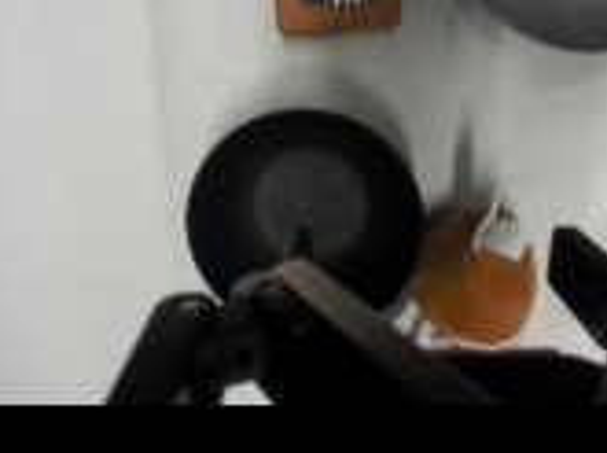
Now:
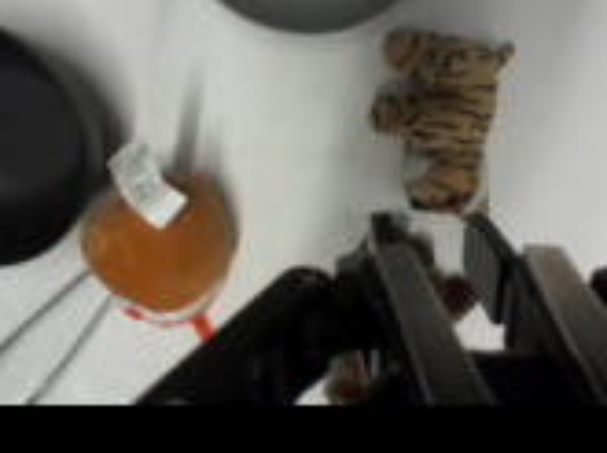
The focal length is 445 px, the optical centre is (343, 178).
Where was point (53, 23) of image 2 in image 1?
[332, 98]
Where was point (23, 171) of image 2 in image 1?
[316, 238]
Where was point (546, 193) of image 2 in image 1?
out of view
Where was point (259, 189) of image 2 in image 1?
[536, 208]
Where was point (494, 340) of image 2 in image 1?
out of view
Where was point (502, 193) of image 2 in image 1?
out of view
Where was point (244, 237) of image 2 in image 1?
hidden
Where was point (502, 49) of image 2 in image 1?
out of view
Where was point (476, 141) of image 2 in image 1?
out of view
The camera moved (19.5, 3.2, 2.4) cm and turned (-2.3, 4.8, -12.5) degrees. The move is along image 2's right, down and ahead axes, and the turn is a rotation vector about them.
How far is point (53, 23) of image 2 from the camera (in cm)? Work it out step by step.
In image 1: (332, 98)
Lens distortion: small
Without the rotation = (332, 98) rotated by (2.3, -4.8, 12.5) degrees = (314, 75)
Parallax in x = 314 - 53 = 261 px
Pixels from centre = 314 - 343 = -29 px
Depth = (focal length · move right - pixels from centre · move ahead) / parallax = (445 · 19.5 - (-29) · 2.4) / 261 = (8677.5 - (-69.6)) / 261 = 8747.1 / 261 = 33.5 cm
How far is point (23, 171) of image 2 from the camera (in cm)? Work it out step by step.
In image 1: (316, 238)
Lens distortion: small
Without the rotation = (316, 238) rotated by (2.3, -4.8, 12.5) degrees = (268, 209)
Parallax in x = 268 - 23 = 245 px
Pixels from centre = 268 - 343 = -75 px
Depth = (focal length · move right - pixels from centre · move ahead) / parallax = (445 · 19.5 - (-75) · 2.4) / 245 = (8677.5 - (-180)) / 245 = 8857.5 / 245 = 36.2 cm
